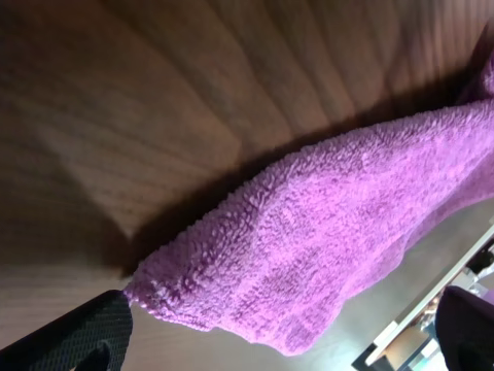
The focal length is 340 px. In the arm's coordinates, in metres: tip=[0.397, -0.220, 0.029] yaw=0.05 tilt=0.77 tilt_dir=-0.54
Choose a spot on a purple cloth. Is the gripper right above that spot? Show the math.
Purple cloth: pixel (255, 240)
Where the gripper would land: (230, 250)
Error right in the picture ≈ 0.011 m
Error up in the picture ≈ -0.006 m (measured in the arm's xy plane; from this camera angle, the point appears above the landing spot)
Picture right, in the arm's axes = (cos(yaw), sin(yaw)) = (cos(0.05), sin(0.05)) = (0.999, 0.050)
Picture up, in the arm's axes = (-sin(yaw), cos(yaw)) = (-0.050, 0.999)
Move = error right × picture right + error up × picture up = 0.011 × (0.999, 0.050) + (-0.006) × (-0.050, 0.999) = (0.011, -0.005) m
Target = tip + move = (0.397, -0.220) + (0.011, -0.005) = (0.408, -0.225) m
Distance to move = √(0.011² + (-0.005)²) = 0.012 m
Lined up (within 0.02 m)? 0.012 < 0.02, so yes
